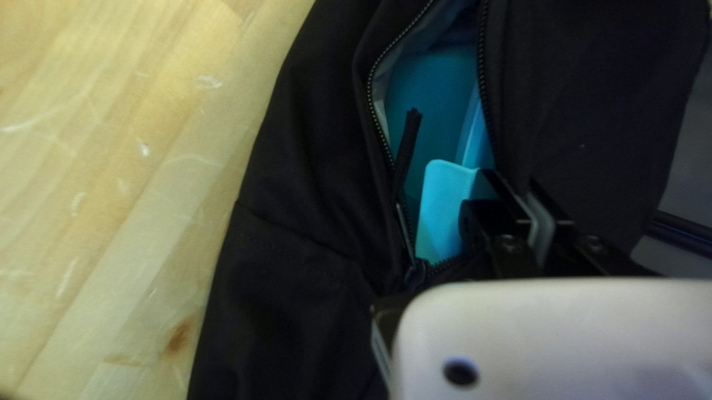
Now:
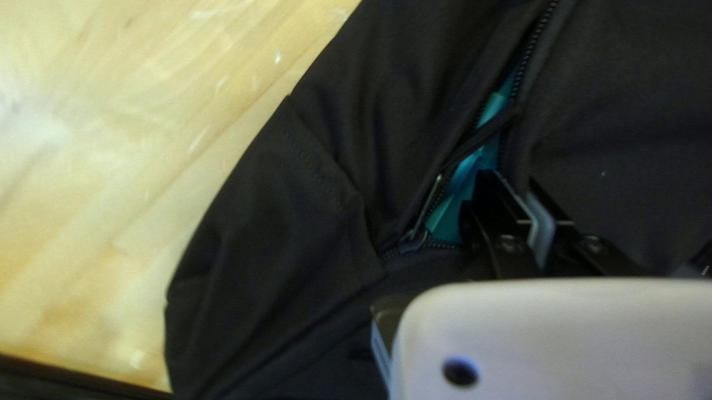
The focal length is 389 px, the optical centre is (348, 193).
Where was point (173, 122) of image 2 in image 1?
[22, 266]
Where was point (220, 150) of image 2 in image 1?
[102, 278]
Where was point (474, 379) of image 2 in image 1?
on the gripper
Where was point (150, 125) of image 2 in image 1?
out of view
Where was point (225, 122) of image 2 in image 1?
[98, 242]
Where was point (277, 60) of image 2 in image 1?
[147, 150]
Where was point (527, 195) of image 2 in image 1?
on the gripper
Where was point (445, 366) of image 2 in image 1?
on the gripper
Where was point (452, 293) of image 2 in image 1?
on the gripper
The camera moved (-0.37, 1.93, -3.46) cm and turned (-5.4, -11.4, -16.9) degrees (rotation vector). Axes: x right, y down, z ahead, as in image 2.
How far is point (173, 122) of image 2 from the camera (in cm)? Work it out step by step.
In image 1: (22, 266)
Lens distortion: small
With the camera's turn undone = (22, 266) rotated by (5.4, 11.4, 16.9) degrees = (135, 148)
Parallax in x = 135 - 173 = -38 px
Pixels from centre = 135 - 348 = -213 px
Depth = (focal length * move right - pixels from centre * move ahead) / parallax = (389 * (-0.37) - (-213) * (-3.46)) / (-38) = (-143.93 - 736.98) / (-38) = -880.91 / (-38) = 23.2 cm
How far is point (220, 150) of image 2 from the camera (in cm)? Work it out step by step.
In image 1: (102, 278)
Lens distortion: small
With the camera's turn undone = (102, 278) rotated by (5.4, 11.4, 16.9) degrees = (193, 178)
Parallax in y = 178 - 150 = 28 px
Pixels from centre = 178 - 193 = -15 px
Depth = (focal length * move down - pixels from centre * move ahead) / parallax = (389 * 1.93 - (-15) * (-3.46)) / 28 = (750.77 - 51.9) / 28 = 698.87 / 28 = 25.0 cm
